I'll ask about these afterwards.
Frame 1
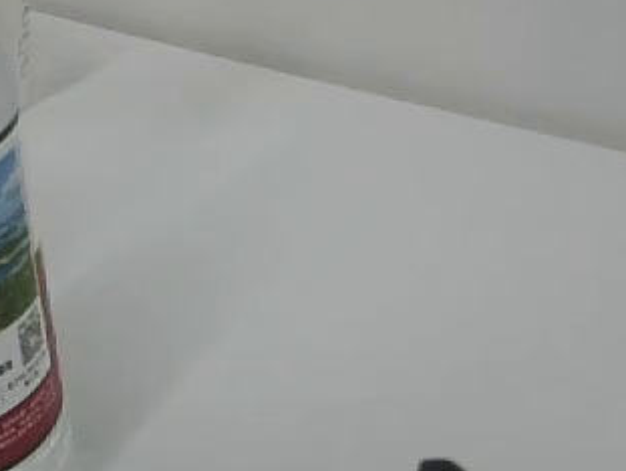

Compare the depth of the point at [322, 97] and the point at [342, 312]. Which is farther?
The point at [322, 97].
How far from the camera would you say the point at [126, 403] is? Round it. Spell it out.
Thirty-two centimetres.
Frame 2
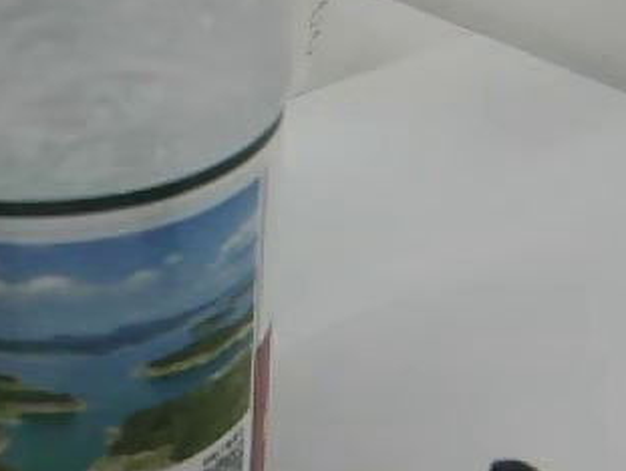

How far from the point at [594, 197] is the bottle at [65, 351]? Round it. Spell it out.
Twenty-eight centimetres.
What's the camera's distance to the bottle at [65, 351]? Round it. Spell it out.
Twelve centimetres.
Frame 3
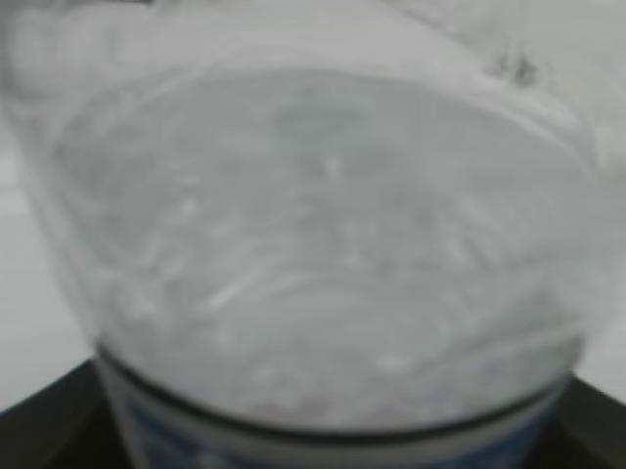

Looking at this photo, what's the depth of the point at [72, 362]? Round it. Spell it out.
Nineteen centimetres.
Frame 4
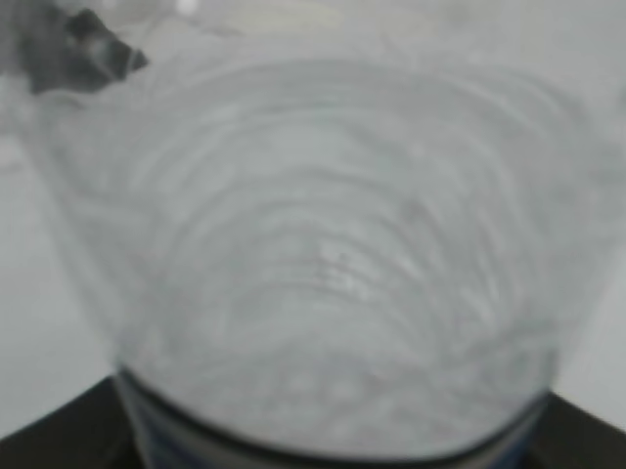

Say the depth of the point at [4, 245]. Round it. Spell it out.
Thirty-five centimetres.
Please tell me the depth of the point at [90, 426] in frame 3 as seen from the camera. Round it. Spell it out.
Seven centimetres.
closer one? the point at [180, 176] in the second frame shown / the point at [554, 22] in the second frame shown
The point at [180, 176] in the second frame shown.
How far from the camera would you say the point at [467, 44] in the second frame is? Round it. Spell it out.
Forty-eight centimetres.
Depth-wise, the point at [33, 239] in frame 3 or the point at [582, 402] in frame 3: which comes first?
The point at [582, 402] in frame 3.
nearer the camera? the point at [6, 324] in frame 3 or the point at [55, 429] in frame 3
The point at [55, 429] in frame 3.
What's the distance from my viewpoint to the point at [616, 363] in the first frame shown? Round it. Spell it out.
Thirty-five centimetres.
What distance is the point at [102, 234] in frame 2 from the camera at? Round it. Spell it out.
Eleven centimetres.
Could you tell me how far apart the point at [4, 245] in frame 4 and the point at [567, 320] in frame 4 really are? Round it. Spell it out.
Thirty-eight centimetres.
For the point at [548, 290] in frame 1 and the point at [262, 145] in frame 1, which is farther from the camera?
The point at [262, 145] in frame 1.
